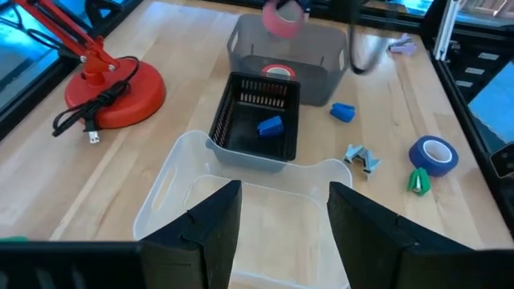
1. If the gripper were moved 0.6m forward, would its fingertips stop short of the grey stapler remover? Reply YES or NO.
NO
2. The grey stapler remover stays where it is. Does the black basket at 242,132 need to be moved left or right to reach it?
Right
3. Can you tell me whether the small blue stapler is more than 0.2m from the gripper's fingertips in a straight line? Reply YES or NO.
YES
